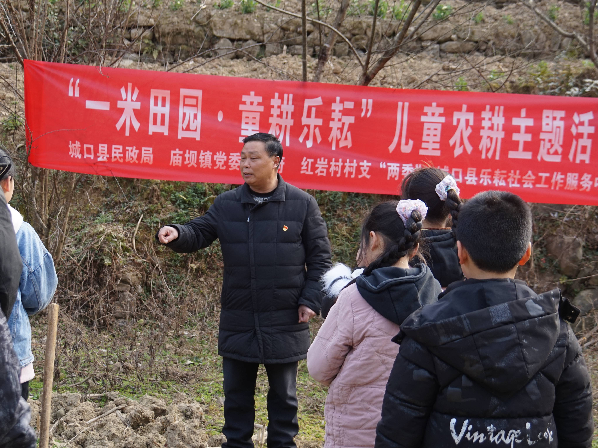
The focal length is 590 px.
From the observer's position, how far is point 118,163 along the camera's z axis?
187 inches

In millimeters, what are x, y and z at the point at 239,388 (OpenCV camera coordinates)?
(-324, 896, 3208)

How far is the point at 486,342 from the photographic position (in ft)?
5.32

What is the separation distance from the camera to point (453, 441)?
168cm

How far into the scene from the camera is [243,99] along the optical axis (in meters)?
4.90

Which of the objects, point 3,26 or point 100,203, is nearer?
point 3,26

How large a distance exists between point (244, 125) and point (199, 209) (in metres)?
2.41

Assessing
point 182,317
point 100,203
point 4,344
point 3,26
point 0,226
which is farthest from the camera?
point 100,203

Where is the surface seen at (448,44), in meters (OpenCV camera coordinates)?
(2.31, -2.78, 9.32)

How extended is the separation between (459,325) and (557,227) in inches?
242

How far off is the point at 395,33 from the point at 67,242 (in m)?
5.65

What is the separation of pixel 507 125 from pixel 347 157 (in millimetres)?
1376

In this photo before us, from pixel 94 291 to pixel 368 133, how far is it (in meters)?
3.09

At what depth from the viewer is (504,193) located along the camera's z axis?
6.04ft

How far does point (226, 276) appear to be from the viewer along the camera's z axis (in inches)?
130

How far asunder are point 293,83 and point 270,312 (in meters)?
2.43

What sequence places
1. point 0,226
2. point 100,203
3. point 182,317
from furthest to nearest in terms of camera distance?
1. point 100,203
2. point 182,317
3. point 0,226

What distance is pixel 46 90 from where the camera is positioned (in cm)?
459

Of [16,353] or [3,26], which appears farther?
[3,26]

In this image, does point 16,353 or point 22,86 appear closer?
point 16,353

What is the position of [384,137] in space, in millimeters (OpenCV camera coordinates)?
(721, -730, 5052)

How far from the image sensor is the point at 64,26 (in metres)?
4.78

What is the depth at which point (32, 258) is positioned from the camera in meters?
2.29
